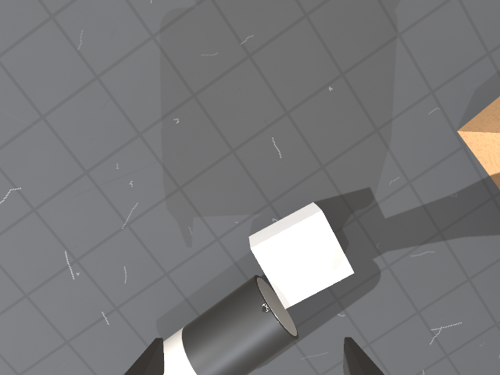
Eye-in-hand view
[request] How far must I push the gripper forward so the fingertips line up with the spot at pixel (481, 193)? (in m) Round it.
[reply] 0.06 metres.
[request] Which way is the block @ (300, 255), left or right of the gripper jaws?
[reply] Right.
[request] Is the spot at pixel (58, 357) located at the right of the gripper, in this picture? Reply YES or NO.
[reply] NO.
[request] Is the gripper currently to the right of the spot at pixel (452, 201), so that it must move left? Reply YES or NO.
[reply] NO.
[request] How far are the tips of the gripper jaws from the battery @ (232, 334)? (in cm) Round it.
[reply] 3 centimetres.
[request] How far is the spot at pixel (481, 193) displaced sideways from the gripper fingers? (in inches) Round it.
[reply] Right: 4 inches.
